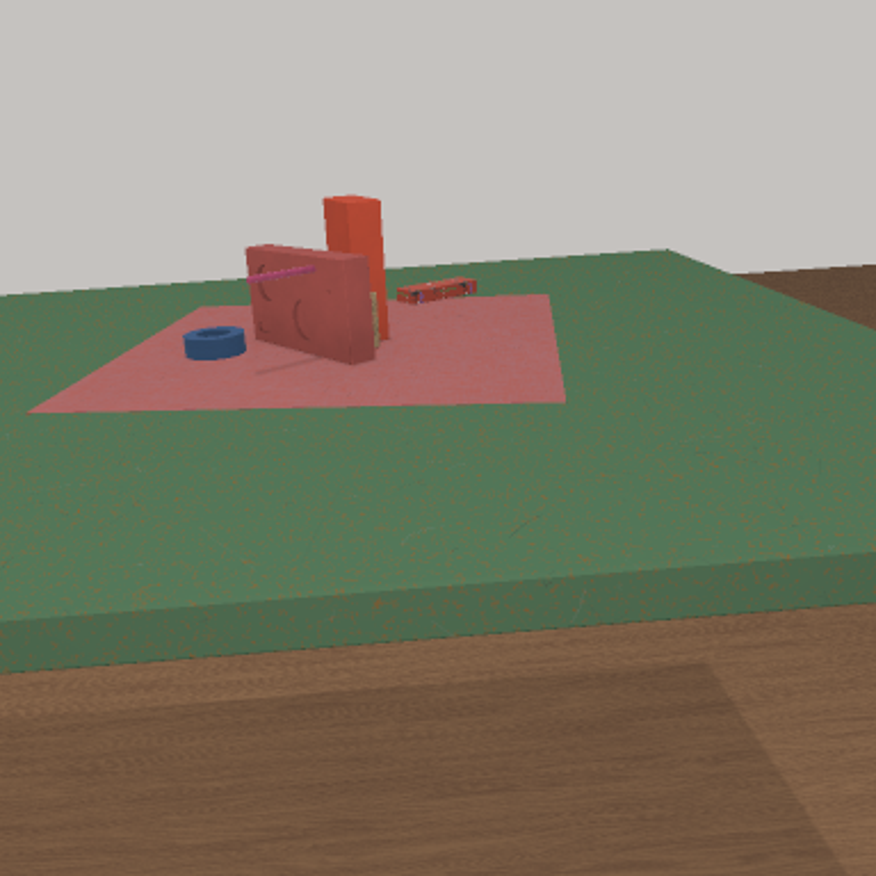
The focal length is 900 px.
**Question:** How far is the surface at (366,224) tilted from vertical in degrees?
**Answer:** Around 0 degrees

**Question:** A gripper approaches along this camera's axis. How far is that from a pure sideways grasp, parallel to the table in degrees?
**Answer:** Around 19 degrees

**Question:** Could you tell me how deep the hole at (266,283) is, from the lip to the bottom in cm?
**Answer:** Around 0.5cm

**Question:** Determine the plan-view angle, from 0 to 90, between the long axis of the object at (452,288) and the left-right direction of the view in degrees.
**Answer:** Around 36 degrees

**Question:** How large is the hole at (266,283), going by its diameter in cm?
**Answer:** Around 3.4cm

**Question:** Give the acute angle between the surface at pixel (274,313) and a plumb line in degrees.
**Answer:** Around 1 degree

